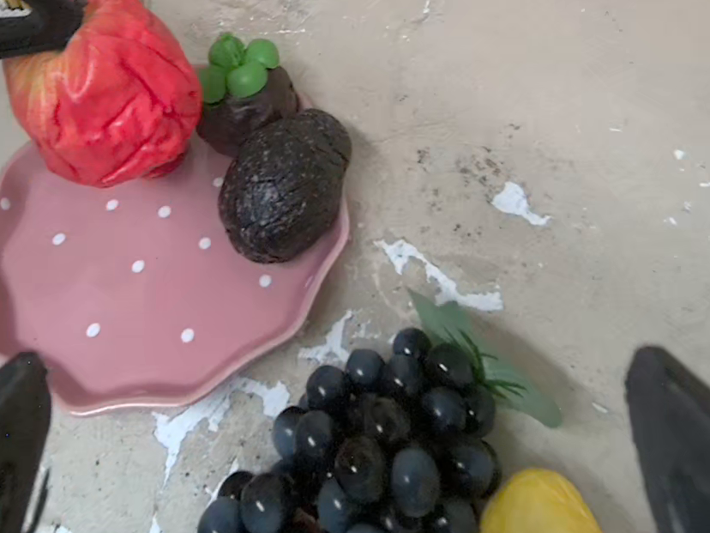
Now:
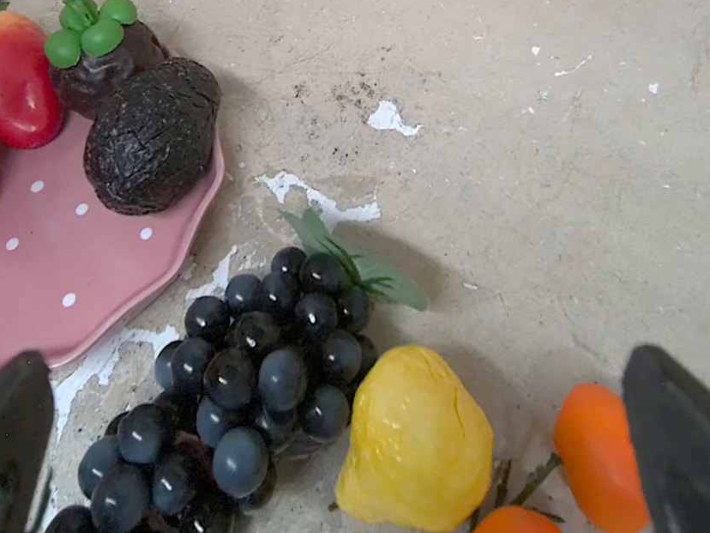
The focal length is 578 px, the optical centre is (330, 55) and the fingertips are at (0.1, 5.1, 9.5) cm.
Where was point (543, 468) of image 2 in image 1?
out of view
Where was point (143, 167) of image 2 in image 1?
[279, 219]
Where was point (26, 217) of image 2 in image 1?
[151, 241]
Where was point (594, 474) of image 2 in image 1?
out of view
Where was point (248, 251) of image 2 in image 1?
[362, 319]
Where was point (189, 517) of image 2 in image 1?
out of view
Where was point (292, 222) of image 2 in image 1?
[413, 299]
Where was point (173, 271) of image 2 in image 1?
[294, 329]
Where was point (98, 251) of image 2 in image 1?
[217, 291]
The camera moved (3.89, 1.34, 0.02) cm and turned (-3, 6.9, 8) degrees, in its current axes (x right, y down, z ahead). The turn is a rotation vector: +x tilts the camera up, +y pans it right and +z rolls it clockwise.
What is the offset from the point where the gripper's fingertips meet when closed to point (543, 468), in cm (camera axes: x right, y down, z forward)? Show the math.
Match in image 1: out of view, so can't triangulate
Estimated depth: about 22.0 cm
Right of the camera: about 8.1 cm
Down from the camera: about 14.6 cm
Offset = (right, down, depth) - fingertips = (8.1, 14.6, 22.0) - (0.1, 5.1, 9.5) = (8.0, 9.5, 12.5) cm
Between the fingers? no
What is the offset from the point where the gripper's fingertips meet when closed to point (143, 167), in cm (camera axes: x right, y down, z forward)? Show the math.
Match in image 1: (279, 219)
Lens distortion: small
Corrected for the turn = (279, 219) rotated by (3, -6.9, -8) degrees = (231, 199)
Shift in x = 231 - 143 = 88 px
Pixels from centre = 231 - 330 = -99 px
Depth = (focal length * move right - pixels from centre * move ahead) / shift = (578 * 3.89 - (-99) * 0.02) / 88 = (2248.42 - (-1.98)) / 88 = 2250.4 / 88 = 25.6 cm
Right of the camera: about -8.3 cm
Down from the camera: about 4.6 cm
Offset = (right, down, depth) - fingertips = (-8.3, 4.6, 25.6) - (0.1, 5.1, 9.5) = (-8.4, -0.5, 16.1) cm
Between the fingers? no
